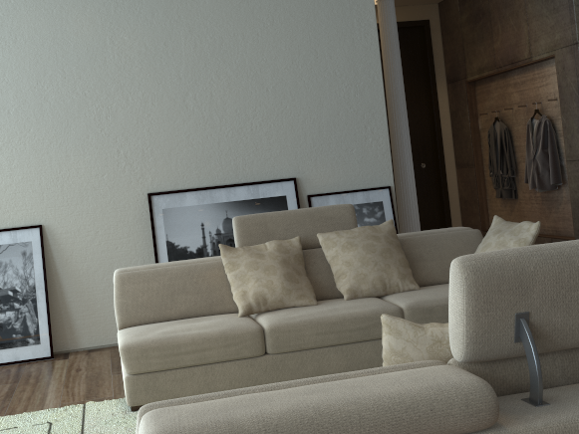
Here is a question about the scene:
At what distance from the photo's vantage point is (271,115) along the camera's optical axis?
703cm

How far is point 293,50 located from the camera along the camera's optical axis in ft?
23.1

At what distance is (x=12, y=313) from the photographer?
21.4 ft

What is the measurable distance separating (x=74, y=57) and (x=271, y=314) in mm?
2852

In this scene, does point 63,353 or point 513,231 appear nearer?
point 513,231

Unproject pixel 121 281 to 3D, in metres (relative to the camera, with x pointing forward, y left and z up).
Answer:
(5.26, 1.00, -0.38)

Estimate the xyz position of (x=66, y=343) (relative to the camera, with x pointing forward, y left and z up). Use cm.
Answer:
(674, 169, -96)

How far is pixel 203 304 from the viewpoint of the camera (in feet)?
17.3

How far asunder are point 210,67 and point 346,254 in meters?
2.30

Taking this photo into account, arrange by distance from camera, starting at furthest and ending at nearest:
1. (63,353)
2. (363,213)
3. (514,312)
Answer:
1. (363,213)
2. (63,353)
3. (514,312)

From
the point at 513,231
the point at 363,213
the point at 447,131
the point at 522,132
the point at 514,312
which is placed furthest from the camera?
the point at 447,131

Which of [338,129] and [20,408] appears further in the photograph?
[338,129]

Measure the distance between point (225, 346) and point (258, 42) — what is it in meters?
3.06

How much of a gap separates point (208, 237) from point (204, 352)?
7.25 ft

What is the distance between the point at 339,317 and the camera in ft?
16.1

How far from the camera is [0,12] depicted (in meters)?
6.57

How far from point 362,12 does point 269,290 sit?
9.81 ft

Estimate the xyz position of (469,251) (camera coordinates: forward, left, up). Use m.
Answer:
(5.66, -1.15, -0.22)

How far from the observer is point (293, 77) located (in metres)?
7.06

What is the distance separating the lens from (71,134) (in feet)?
22.0

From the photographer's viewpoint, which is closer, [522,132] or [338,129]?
[338,129]

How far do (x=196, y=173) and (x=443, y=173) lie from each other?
4352mm

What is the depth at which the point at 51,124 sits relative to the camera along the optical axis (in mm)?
6671
